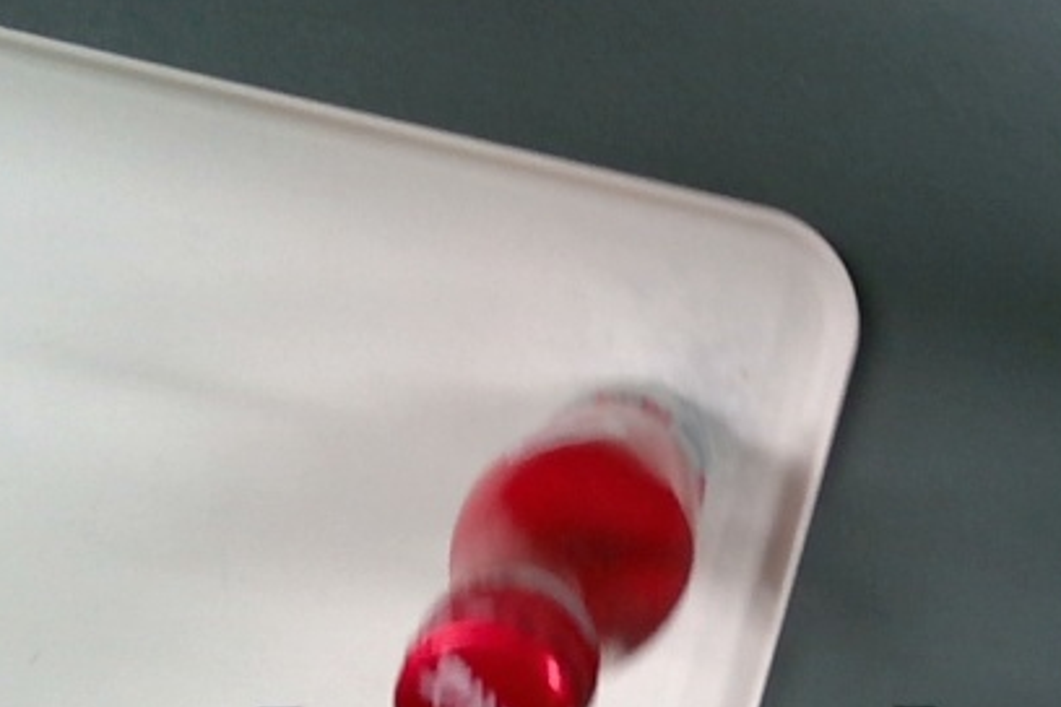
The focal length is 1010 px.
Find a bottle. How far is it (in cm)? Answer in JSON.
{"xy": [500, 697], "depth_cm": 14.6}
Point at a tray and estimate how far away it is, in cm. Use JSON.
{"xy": [172, 347], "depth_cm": 32.8}
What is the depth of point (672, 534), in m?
0.207
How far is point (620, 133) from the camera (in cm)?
31.4
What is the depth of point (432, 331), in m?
0.323
